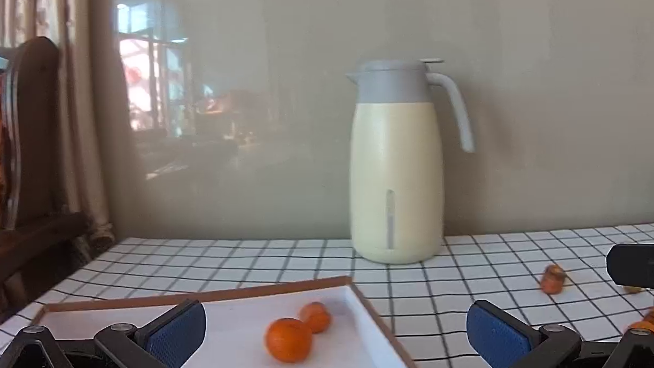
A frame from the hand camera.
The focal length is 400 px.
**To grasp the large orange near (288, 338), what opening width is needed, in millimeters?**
40 mm

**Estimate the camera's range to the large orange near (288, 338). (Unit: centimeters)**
32.0 cm

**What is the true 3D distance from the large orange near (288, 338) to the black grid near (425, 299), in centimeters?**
18.1 cm

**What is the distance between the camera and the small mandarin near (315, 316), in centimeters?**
37.3 cm

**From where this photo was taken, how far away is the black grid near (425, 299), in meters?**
0.437 m

